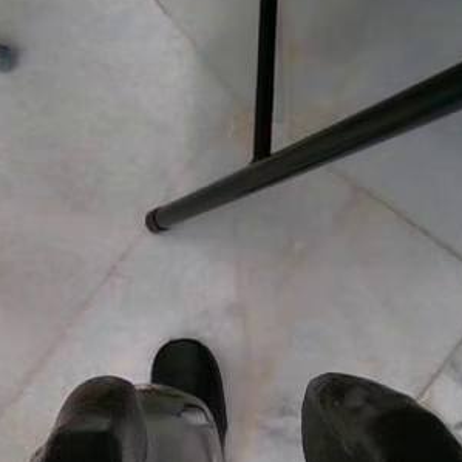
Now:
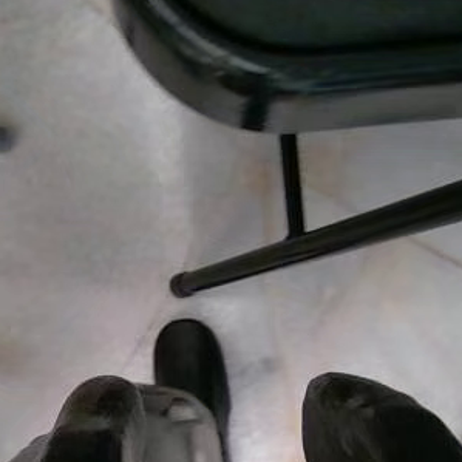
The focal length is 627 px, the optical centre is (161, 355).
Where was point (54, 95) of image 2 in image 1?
[61, 23]
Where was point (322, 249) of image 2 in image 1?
[281, 170]
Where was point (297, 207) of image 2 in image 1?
[266, 135]
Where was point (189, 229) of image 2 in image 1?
[172, 168]
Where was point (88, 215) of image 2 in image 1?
[77, 143]
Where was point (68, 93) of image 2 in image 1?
[74, 23]
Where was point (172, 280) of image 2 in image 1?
[148, 214]
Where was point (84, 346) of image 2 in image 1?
[56, 270]
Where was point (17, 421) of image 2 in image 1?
out of view
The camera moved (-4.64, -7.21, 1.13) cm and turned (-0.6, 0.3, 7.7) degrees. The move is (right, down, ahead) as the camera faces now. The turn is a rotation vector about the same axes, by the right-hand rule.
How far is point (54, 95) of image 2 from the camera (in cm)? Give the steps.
Match in image 1: (61, 23)
Lens distortion: small
Corrected for the turn = (61, 23) rotated by (0.6, -0.3, -7.7) degrees = (13, 31)
Parallax in y = 31 - 95 = -64 px
Pixels from centre = 31 - 355 = -324 px
Depth = (focal length × move down - pixels from centre × move ahead) / parallax = (627 × (-7.21) - (-324) × 1.13) / (-64) = (-4520.67 - (-366.12)) / (-64) = -4154.55 / (-64) = 64.9 cm
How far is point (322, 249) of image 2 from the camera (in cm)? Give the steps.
Match in image 1: (281, 170)
Lens distortion: small
Corrected for the turn = (281, 170) rotated by (0.6, -0.3, -7.7) degrees = (252, 149)
Parallax in y = 149 - 249 = -100 px
Pixels from centre = 149 - 355 = -206 px
Depth = (focal length × move down - pixels from centre × move ahead) / parallax = (627 × (-7.21) - (-206) × 1.13) / (-100) = (-4520.67 - (-232.78)) / (-100) = -4287.89 / (-100) = 42.9 cm
